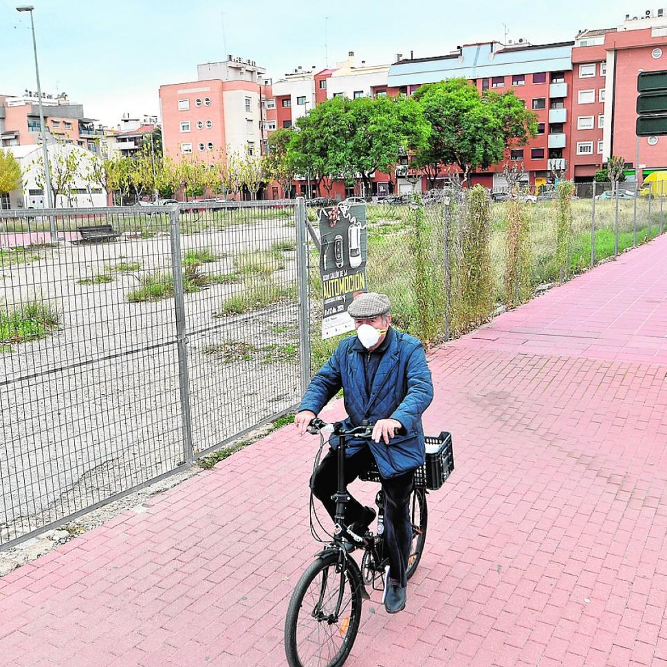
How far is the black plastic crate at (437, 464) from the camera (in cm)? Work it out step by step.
Endpoints: (445, 431), (430, 490)
Actual size: about 32.4 cm
Size in pixels = sqrt((445 - 430)^2 + (490 - 431)^2) = 61 px
Focal length: about 770 px
Distance = focal length * actual size / size in pixels = 770 * 32.4 / 61 = 409.0 cm
